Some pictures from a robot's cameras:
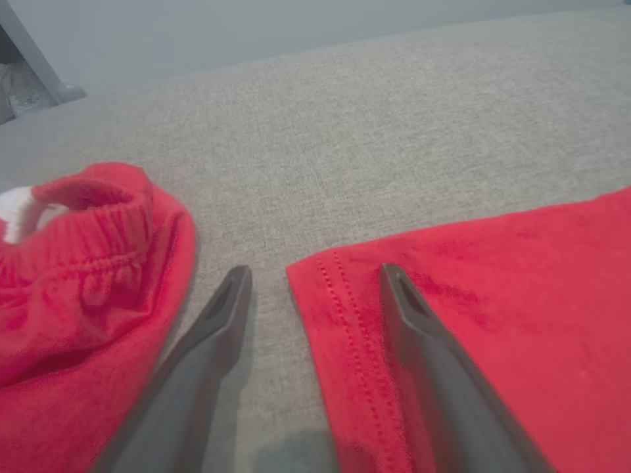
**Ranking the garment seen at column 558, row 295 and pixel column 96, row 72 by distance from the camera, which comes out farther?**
pixel column 96, row 72

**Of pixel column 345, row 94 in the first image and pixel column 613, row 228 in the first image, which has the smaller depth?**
pixel column 613, row 228 in the first image

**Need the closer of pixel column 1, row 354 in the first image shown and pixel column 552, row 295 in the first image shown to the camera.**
pixel column 1, row 354 in the first image shown

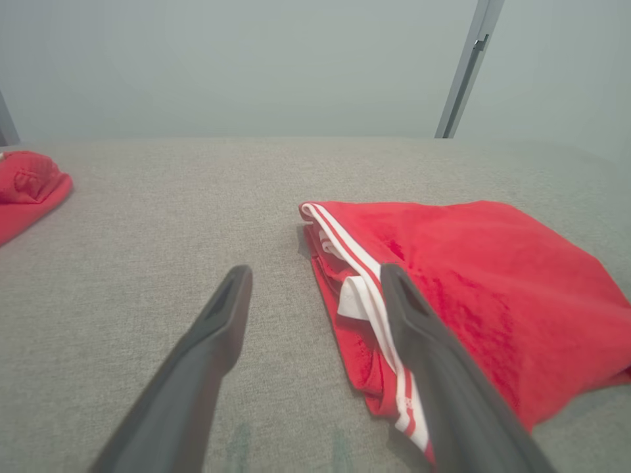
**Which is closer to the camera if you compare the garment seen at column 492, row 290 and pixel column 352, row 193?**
the garment seen at column 492, row 290

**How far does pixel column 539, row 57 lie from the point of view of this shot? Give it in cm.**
77.4 cm

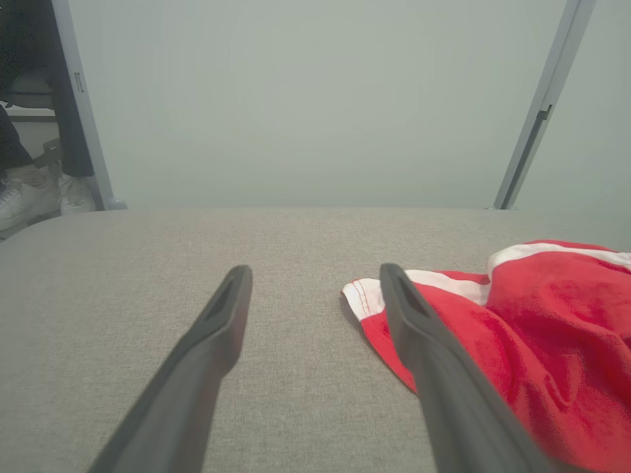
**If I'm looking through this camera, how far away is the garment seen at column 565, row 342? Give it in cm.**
20.0 cm

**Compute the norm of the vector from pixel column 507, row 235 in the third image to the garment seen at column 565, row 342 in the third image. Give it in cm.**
25.9 cm

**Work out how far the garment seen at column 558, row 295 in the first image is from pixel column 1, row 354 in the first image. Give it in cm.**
15.7 cm

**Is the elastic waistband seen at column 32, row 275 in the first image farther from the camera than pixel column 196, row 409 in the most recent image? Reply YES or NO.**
YES

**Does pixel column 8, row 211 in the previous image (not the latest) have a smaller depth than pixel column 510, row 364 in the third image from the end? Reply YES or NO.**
NO

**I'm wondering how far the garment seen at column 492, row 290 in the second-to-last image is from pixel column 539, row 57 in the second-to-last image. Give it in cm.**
88.0 cm

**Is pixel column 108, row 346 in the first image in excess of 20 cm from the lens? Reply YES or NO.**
NO

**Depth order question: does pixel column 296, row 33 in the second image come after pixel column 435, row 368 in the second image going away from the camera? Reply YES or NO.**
YES

